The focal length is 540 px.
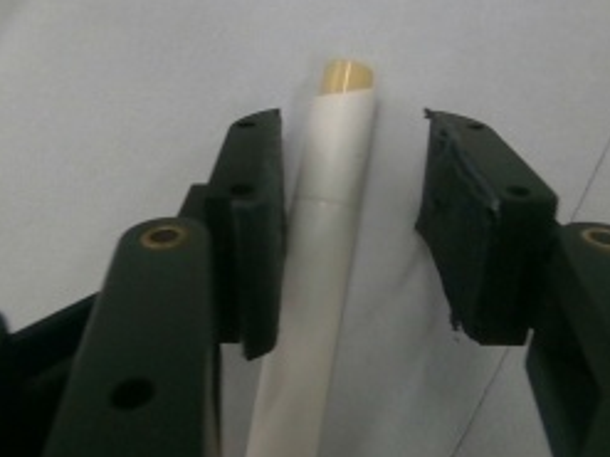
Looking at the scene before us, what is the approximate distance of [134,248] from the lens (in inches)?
2.55

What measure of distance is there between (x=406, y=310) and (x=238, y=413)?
38 millimetres

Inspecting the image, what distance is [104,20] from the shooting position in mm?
113

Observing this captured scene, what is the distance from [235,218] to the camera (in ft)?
0.230

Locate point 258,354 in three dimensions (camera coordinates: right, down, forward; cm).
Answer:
(-0.7, 1.8, 7.8)

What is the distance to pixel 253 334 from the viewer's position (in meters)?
0.076

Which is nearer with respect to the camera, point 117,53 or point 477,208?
point 477,208

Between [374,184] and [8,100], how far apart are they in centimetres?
7.8

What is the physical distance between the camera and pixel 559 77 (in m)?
0.111

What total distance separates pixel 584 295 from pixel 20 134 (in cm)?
10.7

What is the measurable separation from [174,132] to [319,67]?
0.109 ft

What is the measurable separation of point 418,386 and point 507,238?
0.150 feet

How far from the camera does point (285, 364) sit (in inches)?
3.91

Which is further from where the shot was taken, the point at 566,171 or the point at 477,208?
the point at 566,171

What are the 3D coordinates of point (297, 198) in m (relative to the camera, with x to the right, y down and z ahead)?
(-0.001, -0.006, 0.104)

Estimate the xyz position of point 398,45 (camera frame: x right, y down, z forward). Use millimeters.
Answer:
(20, -39, 112)

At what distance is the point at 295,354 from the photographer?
0.325 ft

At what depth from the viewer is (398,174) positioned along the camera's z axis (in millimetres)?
109

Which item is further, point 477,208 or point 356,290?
point 356,290

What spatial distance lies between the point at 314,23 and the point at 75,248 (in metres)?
0.068

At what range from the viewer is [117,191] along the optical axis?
109 mm
